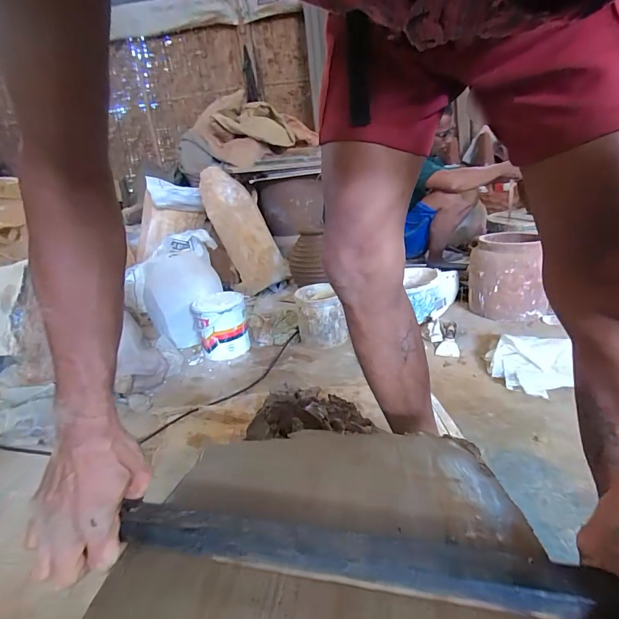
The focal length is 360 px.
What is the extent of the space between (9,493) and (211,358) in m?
0.580

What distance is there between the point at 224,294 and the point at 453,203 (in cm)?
101.0

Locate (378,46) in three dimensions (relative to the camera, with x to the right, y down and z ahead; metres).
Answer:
(0.078, -0.297, 0.407)

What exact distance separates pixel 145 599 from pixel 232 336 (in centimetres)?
97.0

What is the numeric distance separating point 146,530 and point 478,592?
0.941 ft

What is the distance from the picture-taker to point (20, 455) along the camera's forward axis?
0.885 m

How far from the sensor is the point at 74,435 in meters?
0.332

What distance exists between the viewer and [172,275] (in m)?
1.422

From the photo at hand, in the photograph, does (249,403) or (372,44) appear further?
(249,403)

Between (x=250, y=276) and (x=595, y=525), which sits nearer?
(x=595, y=525)

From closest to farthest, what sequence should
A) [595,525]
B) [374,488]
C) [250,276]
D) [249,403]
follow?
[595,525] < [374,488] < [249,403] < [250,276]

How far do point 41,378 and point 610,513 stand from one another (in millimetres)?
1253

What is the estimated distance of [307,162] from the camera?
7.203 feet

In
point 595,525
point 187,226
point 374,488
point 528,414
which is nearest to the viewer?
point 595,525

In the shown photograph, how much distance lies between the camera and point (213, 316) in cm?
118.0

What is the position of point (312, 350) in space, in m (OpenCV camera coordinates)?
(0.009, 0.135, 1.195)

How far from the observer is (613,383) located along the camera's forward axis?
1.241ft

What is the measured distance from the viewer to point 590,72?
34.3 centimetres

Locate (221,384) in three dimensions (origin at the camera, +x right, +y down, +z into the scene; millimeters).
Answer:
(-265, 226, 1085)

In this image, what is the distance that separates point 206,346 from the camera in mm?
1244

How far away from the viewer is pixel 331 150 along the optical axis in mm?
451

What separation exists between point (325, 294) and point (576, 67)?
1007 millimetres

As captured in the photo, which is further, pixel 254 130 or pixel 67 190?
pixel 254 130
